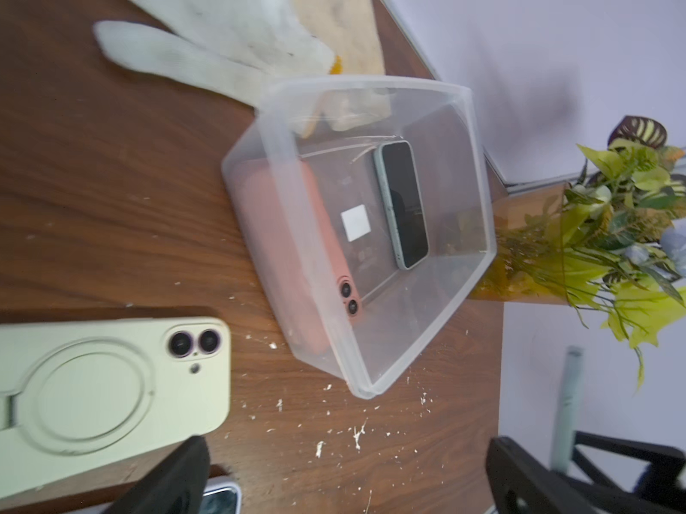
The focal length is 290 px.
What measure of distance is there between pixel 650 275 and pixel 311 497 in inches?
16.51

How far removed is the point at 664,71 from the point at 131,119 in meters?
0.688

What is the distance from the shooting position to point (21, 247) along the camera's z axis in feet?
0.483

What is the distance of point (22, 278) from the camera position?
0.480 ft

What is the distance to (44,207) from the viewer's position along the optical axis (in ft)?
0.509

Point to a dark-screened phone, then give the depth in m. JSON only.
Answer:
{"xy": [404, 204], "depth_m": 0.384}

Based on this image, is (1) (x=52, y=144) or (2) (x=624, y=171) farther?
(2) (x=624, y=171)

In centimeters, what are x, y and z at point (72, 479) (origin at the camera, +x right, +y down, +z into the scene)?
(-14.8, 11.4, 15.0)

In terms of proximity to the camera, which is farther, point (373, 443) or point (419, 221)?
point (419, 221)

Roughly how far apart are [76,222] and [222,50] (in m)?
0.150

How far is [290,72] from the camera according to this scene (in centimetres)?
26.3

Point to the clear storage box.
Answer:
(421,311)

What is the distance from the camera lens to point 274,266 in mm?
216

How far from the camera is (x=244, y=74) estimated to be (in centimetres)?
23.0

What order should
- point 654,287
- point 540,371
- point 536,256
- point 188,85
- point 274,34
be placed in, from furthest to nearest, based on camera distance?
1. point 540,371
2. point 536,256
3. point 654,287
4. point 274,34
5. point 188,85

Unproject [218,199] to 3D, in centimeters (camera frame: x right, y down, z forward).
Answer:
(-9.4, -4.0, 22.0)

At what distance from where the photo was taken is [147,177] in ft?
0.621

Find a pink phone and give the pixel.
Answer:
[314, 249]

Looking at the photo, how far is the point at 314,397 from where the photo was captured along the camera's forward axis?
10.67 inches

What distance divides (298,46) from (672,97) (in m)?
0.615
